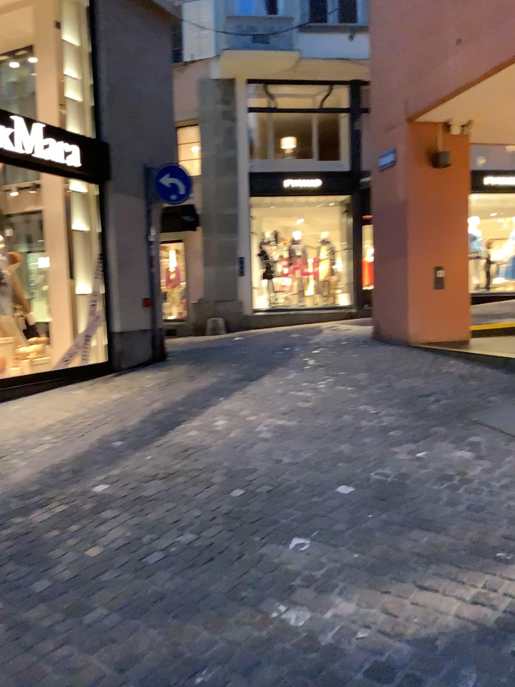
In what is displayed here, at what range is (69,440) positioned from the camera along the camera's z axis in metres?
4.64

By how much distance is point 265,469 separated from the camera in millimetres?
3566

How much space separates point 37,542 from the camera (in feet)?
9.47

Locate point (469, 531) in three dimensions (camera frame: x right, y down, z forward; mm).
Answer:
(946, 867, 2523)

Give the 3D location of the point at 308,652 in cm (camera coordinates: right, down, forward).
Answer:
(17, 103, 185)

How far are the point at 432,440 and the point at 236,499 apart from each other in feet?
4.83

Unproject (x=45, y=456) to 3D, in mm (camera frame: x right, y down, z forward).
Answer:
(-1590, 907, 4289)

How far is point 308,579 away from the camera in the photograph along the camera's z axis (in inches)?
89.6

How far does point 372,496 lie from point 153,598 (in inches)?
50.7

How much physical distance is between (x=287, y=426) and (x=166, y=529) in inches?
68.9

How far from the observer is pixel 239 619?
6.78 ft

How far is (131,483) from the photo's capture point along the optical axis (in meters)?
3.57

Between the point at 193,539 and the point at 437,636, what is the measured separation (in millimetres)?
1253

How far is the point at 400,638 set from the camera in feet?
6.10

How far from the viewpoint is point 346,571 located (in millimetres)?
2307

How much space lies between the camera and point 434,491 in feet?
9.82
